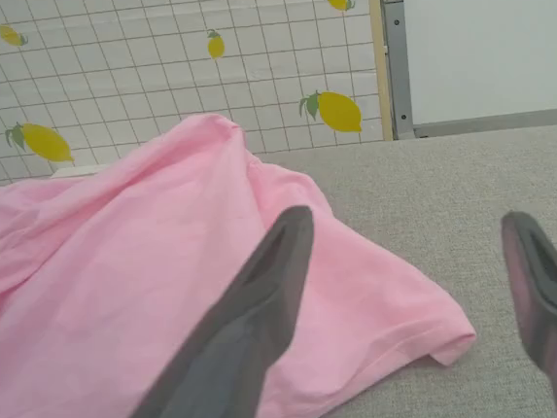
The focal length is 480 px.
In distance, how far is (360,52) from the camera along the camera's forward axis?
33.92 inches

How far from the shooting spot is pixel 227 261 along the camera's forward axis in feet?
0.85

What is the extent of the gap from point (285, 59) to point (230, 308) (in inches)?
34.00

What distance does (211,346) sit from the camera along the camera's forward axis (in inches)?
3.04

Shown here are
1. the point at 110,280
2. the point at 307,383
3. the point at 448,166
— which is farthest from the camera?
the point at 448,166

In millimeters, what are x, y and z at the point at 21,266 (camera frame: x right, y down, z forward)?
(-124, 28, 273)

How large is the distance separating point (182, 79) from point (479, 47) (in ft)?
2.02

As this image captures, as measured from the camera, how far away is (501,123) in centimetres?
104.6

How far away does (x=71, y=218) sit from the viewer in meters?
0.28

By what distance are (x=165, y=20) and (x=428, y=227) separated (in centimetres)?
75.0

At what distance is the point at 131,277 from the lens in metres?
0.26

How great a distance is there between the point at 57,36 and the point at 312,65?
457 millimetres

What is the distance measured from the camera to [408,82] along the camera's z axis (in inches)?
39.82

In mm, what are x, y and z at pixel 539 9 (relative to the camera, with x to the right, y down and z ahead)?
(538, -419, 893)

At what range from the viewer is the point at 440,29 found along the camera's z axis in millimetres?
956

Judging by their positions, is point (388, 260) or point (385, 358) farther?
point (388, 260)

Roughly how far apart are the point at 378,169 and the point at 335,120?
1.889 feet

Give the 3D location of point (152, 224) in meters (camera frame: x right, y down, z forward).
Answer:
(-0.065, 0.008, 0.279)

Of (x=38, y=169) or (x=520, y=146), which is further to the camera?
(x=38, y=169)

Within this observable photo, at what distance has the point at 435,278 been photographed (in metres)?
0.26

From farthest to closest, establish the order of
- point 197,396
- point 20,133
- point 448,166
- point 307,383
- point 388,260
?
point 20,133 > point 448,166 > point 388,260 > point 307,383 > point 197,396

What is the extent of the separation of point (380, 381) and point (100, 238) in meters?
0.16

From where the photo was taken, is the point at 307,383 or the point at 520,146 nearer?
the point at 307,383
